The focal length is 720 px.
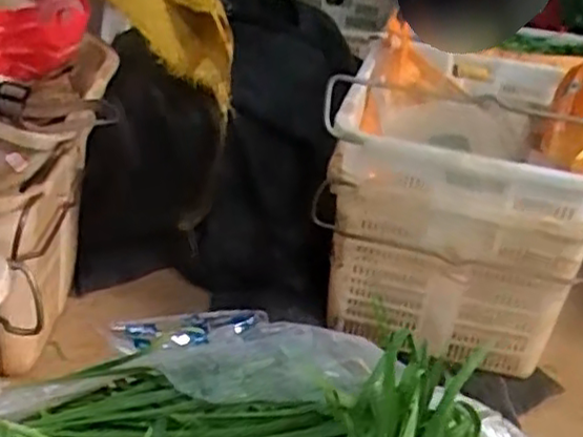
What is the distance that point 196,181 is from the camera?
122.2 centimetres

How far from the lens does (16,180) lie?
942mm

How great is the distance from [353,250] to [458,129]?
0.37 metres

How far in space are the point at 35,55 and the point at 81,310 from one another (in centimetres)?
45.1

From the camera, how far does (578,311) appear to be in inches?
49.13

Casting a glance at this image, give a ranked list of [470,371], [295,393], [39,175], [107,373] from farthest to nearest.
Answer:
1. [470,371]
2. [39,175]
3. [107,373]
4. [295,393]

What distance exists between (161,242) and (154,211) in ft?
0.24

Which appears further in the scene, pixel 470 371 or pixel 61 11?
pixel 470 371

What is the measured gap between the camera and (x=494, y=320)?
117.9cm

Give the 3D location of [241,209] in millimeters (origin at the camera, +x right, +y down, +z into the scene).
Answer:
(-85, -15, 1215)

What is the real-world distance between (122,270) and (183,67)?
0.39 metres

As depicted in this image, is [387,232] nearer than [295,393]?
No

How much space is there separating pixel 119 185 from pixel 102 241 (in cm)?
16.1

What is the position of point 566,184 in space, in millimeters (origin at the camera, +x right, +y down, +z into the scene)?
(403, -50, 1035)

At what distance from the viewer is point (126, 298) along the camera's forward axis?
128.7 cm

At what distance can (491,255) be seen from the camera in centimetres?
111.2

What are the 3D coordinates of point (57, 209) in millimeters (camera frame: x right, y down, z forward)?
(-346, -13, 1073)

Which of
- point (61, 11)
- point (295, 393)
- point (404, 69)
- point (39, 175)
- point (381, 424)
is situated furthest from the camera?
point (404, 69)

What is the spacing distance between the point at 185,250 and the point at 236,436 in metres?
0.68

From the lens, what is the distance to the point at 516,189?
3.440 ft

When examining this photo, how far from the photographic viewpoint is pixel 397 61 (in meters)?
1.51

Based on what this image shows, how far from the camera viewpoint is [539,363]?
1.28m

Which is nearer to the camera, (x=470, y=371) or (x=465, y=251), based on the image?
(x=465, y=251)
